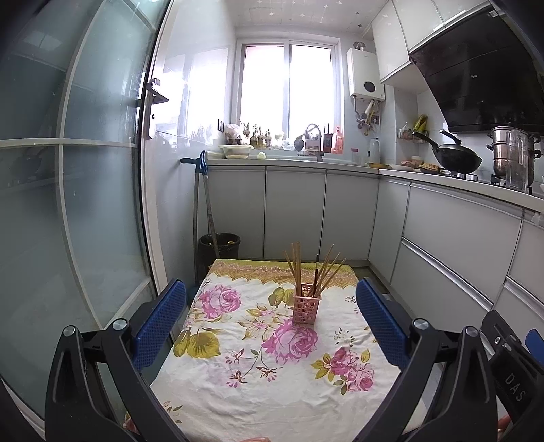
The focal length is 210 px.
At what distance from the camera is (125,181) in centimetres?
41.0

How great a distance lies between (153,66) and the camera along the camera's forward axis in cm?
39.2

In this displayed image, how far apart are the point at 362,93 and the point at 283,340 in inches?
77.39

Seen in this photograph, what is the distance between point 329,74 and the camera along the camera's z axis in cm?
173.6

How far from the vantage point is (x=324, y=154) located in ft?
5.960

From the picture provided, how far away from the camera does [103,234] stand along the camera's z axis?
33.6cm

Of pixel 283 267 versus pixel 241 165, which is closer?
pixel 283 267

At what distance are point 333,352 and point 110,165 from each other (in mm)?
689

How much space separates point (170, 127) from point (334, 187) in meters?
1.059

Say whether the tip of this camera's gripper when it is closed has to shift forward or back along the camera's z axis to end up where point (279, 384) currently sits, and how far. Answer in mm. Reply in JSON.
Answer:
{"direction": "forward", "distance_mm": 223}

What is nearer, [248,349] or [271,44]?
[248,349]

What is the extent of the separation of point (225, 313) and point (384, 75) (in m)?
1.965

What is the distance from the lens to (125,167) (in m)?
0.400

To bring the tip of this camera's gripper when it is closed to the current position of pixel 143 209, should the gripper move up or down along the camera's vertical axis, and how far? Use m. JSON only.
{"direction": "up", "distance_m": 0.069}

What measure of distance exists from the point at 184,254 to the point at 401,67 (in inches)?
74.88

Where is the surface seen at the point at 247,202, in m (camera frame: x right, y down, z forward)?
(-0.165, -0.131, 1.393)

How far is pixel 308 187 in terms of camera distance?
1.363 m

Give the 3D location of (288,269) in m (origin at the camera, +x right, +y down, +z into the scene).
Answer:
(0.071, 0.198, 0.868)

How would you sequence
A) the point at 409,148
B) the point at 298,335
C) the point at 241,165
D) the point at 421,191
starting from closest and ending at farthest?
the point at 298,335, the point at 421,191, the point at 241,165, the point at 409,148

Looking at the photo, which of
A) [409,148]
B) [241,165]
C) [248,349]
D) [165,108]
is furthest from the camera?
[409,148]

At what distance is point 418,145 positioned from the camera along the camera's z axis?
144.4 centimetres

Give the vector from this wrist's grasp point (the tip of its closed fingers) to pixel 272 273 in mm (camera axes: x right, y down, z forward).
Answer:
(2, 171, 696)

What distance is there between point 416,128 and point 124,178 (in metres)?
1.942

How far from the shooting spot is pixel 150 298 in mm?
511

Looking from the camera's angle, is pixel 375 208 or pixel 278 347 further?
pixel 375 208

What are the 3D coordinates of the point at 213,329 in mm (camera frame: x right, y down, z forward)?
(-162, 298, 513)

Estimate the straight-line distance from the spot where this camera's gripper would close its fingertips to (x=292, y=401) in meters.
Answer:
0.375
